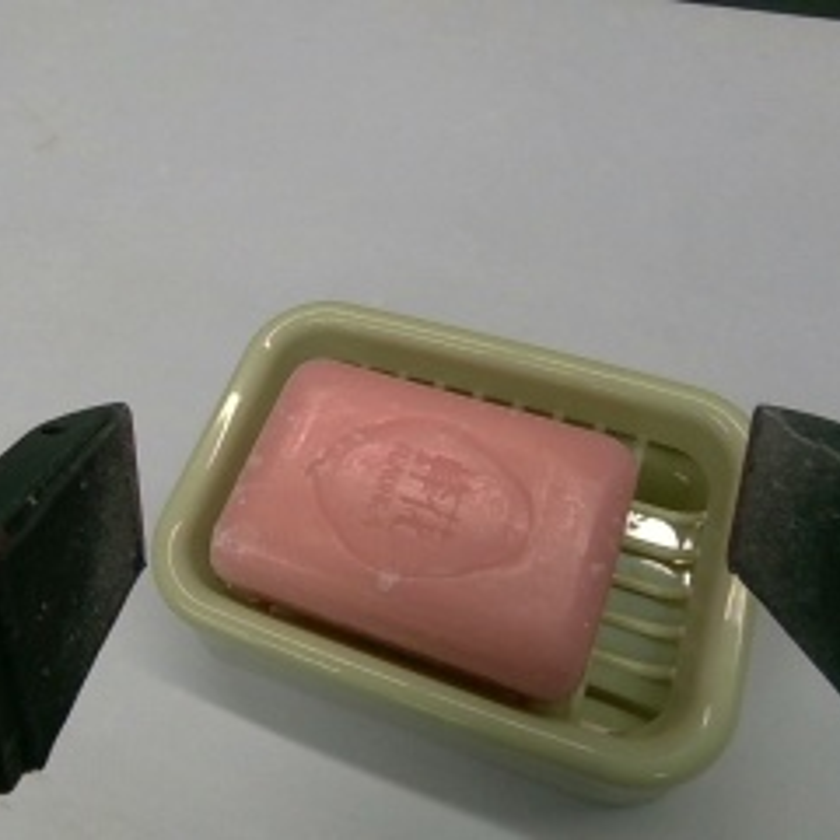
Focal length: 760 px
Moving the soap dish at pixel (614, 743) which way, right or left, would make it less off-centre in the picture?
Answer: left
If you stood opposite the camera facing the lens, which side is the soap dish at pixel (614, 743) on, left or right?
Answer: left
